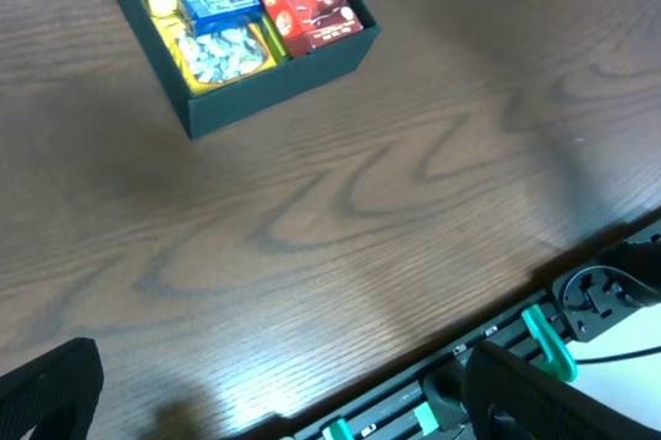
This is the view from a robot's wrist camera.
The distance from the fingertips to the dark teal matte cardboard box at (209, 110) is 30.2 cm.
